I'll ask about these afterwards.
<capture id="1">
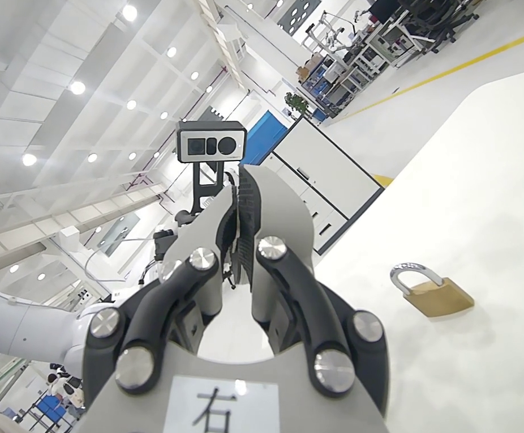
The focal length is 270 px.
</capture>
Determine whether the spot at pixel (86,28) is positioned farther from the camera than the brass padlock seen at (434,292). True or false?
True.
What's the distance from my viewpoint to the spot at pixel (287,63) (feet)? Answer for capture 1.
About 16.3 ft.
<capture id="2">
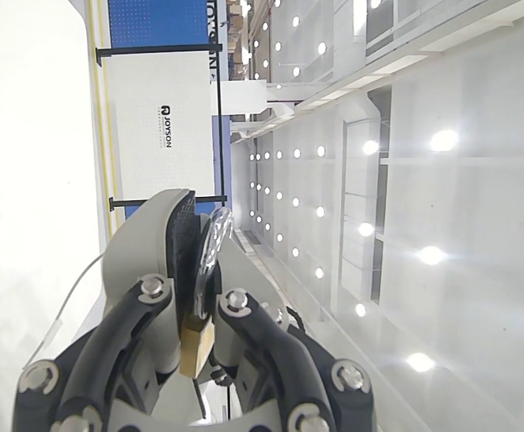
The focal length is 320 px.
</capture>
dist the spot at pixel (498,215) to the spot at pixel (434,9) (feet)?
Roughly 15.0 ft.
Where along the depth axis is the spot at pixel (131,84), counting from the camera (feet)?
About 9.4 ft.
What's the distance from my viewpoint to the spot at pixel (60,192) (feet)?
Close to 1.5 ft.
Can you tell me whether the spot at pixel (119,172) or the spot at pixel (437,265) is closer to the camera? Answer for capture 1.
The spot at pixel (437,265) is in front.
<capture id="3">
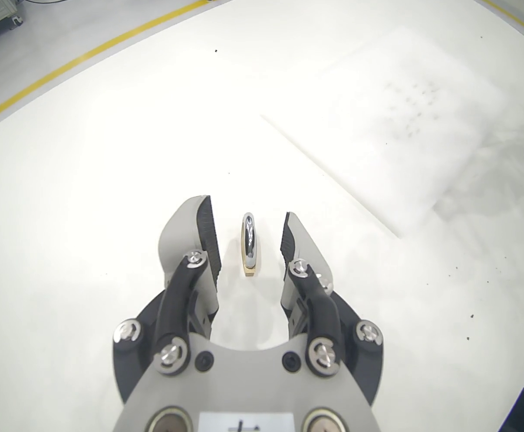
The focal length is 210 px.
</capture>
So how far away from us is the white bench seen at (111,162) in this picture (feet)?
I'd say 0.7 ft.
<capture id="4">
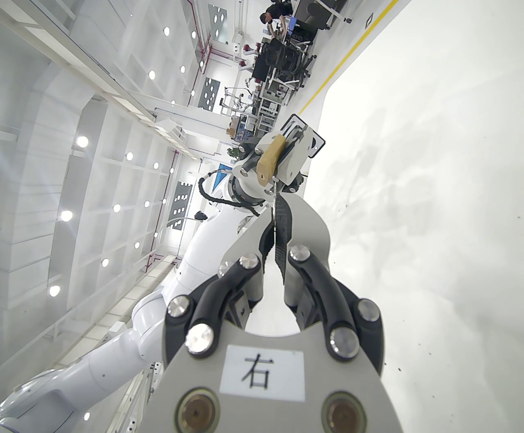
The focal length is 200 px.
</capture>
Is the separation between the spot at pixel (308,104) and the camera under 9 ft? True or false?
False.
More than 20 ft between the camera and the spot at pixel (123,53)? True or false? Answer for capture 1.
False.
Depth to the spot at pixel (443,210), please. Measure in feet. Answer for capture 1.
It's roughly 1.2 ft from the lens.
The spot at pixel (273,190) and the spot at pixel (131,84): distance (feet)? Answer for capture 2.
Around 30.3 ft.
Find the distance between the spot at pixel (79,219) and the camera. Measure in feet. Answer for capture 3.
The camera is 0.6 ft from the spot at pixel (79,219).
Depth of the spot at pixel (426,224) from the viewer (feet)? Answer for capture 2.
26.6 ft from the camera.
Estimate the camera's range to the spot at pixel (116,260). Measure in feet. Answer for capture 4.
Roughly 15.3 ft from the viewpoint.
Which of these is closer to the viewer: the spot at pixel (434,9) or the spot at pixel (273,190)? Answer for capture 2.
Pretty sure it's the spot at pixel (434,9).
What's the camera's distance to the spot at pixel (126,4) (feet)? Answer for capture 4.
Close to 10.0 ft.
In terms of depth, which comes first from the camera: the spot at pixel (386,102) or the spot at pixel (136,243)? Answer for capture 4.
It looks like the spot at pixel (386,102) is nearer.
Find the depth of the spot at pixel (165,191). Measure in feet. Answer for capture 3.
Somewhere near 0.7 ft.
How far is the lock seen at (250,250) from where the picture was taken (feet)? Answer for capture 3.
The depth is 0.4 ft.
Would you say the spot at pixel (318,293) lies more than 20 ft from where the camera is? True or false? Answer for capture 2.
True.
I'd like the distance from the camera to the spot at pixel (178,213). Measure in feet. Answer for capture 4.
Roughly 21.1 ft from the viewpoint.
